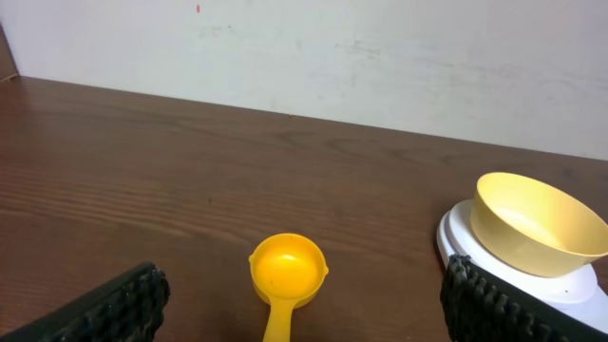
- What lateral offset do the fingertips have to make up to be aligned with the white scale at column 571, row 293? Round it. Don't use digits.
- Twenty-four centimetres to the right
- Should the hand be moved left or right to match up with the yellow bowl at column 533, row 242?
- Right
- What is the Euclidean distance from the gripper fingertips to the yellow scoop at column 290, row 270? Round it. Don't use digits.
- Twenty centimetres
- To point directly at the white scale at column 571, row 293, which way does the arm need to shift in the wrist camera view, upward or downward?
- Down
